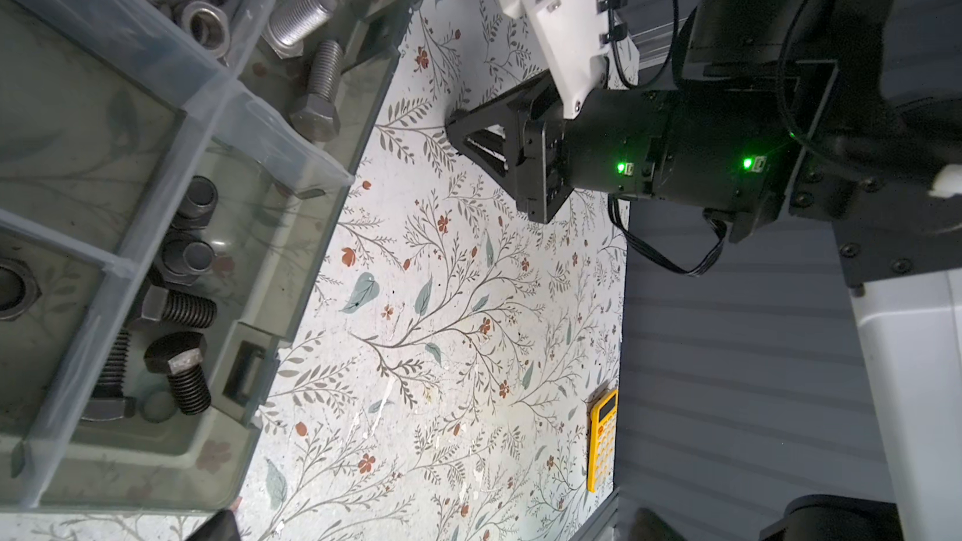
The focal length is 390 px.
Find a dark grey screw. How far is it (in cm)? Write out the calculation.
Position in the image: (174, 355)
Opposite edges: (173, 333), (181, 411)
Span in pixels = √((181 − 173)² + (411 − 333)²) = 78 px
Physical span ≈ 3.5 cm
Distance from the camera = focal length × physical span / span in pixels = 390 × 3.5 / 78 = 17.5 cm
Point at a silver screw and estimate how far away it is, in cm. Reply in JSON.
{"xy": [310, 6], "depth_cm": 17.6}
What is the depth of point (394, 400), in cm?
29.6
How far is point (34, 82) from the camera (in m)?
0.147
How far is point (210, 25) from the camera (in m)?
0.162
